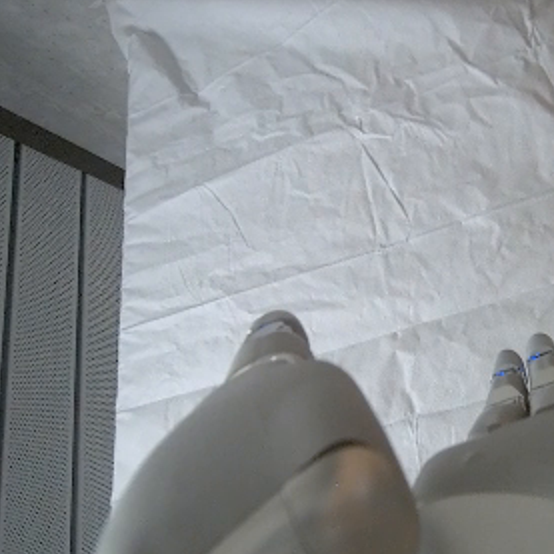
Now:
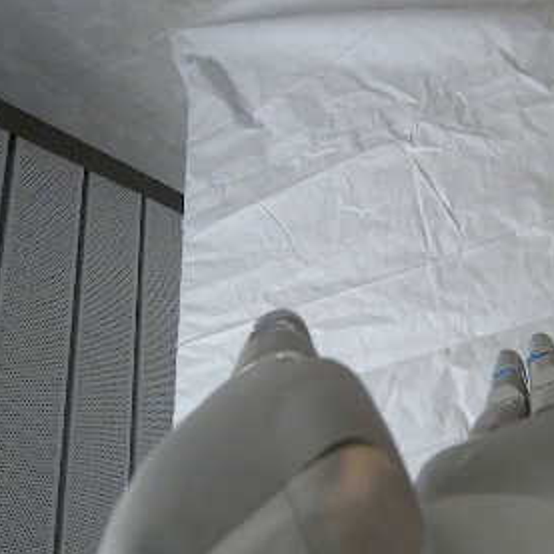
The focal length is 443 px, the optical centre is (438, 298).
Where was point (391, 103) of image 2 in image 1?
[340, 87]
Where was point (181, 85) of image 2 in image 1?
[120, 56]
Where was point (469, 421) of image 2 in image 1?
[415, 405]
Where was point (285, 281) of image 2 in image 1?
[232, 265]
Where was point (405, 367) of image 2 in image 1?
[353, 351]
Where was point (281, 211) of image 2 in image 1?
[227, 194]
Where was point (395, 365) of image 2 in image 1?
[343, 349]
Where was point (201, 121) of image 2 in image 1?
[142, 97]
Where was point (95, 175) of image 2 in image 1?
[27, 149]
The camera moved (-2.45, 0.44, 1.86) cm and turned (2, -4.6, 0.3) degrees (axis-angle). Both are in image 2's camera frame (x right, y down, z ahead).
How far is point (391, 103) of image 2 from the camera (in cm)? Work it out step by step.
Same point in image 1: (340, 87)
Lens distortion: small, but non-square pixels can throw off triangulation
Estimated depth ≈ 72.5 cm
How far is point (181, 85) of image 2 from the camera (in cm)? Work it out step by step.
Same point in image 1: (120, 56)
Lens distortion: small, but non-square pixels can throw off triangulation
Estimated depth ≈ 123.6 cm
